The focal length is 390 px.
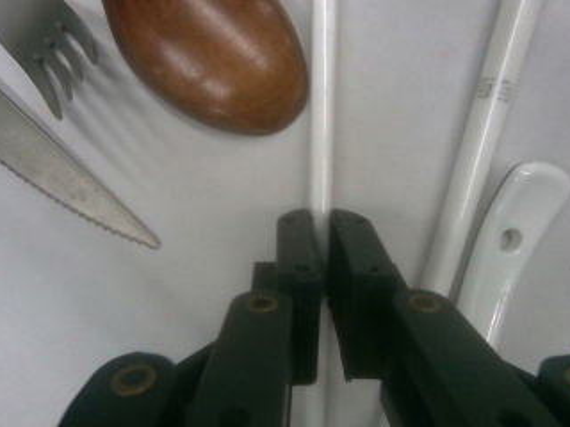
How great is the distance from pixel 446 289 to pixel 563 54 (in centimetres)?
6.8

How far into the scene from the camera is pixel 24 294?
0.123 meters

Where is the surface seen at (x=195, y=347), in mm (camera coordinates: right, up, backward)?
(-27, -41, -117)

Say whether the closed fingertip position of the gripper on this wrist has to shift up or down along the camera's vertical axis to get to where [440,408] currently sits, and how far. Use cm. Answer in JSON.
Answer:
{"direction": "down", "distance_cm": 1.6}

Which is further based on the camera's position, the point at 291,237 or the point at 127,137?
the point at 127,137

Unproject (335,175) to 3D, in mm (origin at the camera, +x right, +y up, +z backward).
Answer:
(14, 11, -108)

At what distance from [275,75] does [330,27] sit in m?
0.021

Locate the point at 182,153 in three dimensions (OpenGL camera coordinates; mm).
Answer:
(-30, 17, -113)

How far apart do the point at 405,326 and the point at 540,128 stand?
0.073 m

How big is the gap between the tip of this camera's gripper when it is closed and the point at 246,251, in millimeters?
20

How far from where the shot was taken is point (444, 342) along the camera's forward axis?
57 millimetres

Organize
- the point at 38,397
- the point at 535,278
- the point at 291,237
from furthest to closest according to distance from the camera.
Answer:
the point at 38,397, the point at 535,278, the point at 291,237

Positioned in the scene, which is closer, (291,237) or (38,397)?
(291,237)

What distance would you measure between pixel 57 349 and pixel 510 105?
15.2 cm

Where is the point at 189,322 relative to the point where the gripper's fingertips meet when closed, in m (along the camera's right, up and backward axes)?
(-0.037, -0.024, -0.004)

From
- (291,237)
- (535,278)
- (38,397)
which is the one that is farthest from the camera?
(38,397)

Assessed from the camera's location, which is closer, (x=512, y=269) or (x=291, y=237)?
(x=291, y=237)

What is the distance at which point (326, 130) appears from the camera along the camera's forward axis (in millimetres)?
106

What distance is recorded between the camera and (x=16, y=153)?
0.119 metres

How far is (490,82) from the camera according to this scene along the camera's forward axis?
101 millimetres

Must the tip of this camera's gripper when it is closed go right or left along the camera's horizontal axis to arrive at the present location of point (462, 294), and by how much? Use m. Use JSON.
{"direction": "right", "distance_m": 0.040}

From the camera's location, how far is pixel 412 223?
0.106m

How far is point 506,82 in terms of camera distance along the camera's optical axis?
0.330 ft

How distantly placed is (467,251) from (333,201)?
0.129 ft

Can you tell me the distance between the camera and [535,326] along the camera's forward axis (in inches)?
4.11

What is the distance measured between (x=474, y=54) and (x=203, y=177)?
3.17 inches

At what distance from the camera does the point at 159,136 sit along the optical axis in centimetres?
11.3
